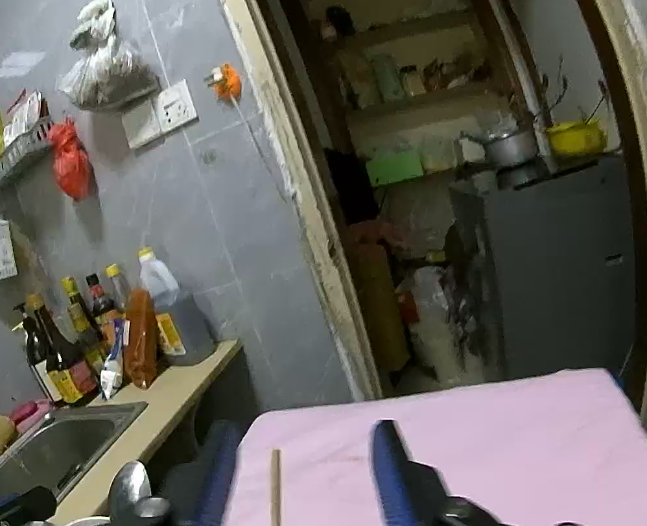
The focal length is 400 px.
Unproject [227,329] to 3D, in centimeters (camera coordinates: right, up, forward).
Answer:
(-20.7, -14.0, 83.3)

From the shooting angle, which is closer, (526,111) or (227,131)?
(227,131)

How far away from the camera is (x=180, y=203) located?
0.774m

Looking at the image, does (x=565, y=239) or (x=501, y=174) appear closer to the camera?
(x=565, y=239)

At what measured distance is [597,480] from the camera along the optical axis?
0.247 metres

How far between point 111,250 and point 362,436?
730 mm

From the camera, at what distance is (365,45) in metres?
1.803

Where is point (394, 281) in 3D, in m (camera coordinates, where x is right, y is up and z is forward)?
(0.308, -0.075, 1.719)

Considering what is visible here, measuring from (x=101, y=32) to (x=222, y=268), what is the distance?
57.6 cm

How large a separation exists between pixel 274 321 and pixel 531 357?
0.793m

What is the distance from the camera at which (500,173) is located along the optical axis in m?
1.275

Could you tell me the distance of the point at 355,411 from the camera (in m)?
0.454

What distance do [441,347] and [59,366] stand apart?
146.6 centimetres

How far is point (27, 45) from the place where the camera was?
73.1 centimetres

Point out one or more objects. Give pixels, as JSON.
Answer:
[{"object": "wooden chopstick", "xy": [276, 515]}]

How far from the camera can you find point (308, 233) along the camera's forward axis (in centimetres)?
74.9

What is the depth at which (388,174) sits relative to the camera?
179.7 cm

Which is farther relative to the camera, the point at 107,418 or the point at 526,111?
the point at 526,111
